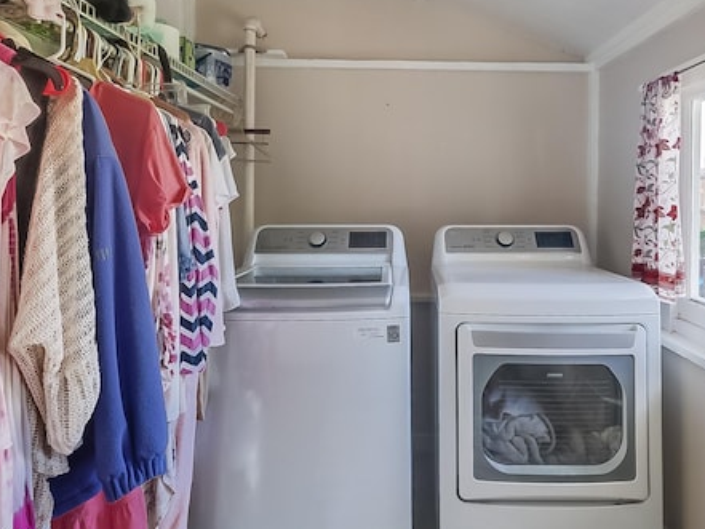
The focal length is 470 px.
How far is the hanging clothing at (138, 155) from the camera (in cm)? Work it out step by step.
Edges: (105, 81), (157, 235)
Real size ≈ 36.3 cm
Apparent size = √((157 - 105)² + (235 - 81)²) = 163 px
Distance from the camera = focal length · real size / apparent size = 470 · 36.3 / 163 = 104.7 cm
